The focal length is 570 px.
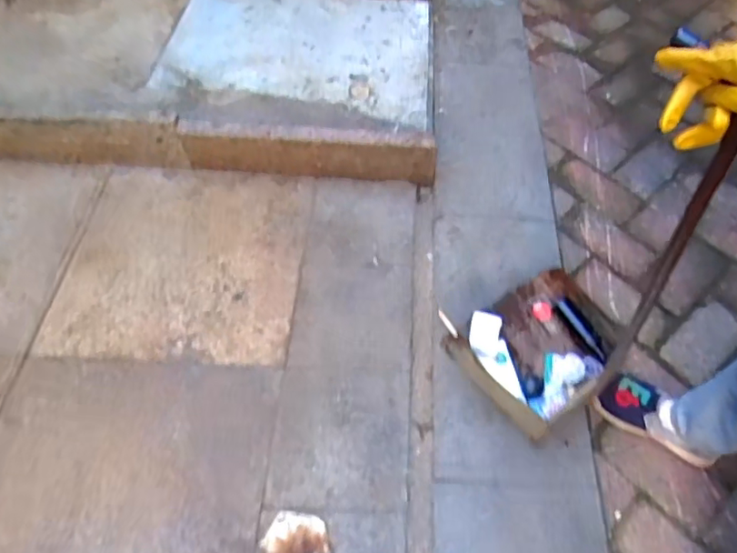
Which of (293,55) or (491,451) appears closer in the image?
(491,451)

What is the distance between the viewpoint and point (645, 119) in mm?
1497

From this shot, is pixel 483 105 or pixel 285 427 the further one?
pixel 483 105

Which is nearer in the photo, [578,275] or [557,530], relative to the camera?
[557,530]

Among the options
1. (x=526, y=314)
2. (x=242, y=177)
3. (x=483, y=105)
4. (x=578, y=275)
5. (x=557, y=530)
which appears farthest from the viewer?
(x=483, y=105)

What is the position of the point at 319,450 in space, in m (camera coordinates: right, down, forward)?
(-0.084, 0.308, 1.089)

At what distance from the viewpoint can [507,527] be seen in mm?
1029

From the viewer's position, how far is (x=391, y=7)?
1776mm

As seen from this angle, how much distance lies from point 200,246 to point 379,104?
24.12 inches

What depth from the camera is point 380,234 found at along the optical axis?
134.8cm

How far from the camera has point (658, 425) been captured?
1044 mm

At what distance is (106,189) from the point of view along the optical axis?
142.0 cm

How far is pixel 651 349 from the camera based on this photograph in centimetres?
118.9

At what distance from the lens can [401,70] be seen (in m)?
1.632

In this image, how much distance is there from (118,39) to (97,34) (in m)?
0.056

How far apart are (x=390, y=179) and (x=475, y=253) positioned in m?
0.297

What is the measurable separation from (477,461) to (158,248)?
2.701 ft

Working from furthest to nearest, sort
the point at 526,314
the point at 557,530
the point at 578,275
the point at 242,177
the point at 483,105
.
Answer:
the point at 483,105, the point at 242,177, the point at 578,275, the point at 526,314, the point at 557,530

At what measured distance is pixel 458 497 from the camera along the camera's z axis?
1.053 meters

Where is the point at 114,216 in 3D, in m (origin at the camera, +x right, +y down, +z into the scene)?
(-0.590, -0.147, 1.384)

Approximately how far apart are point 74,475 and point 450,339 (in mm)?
699

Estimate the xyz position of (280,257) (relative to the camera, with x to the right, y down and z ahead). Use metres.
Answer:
(-0.193, -0.047, 1.305)

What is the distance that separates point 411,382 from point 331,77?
911mm
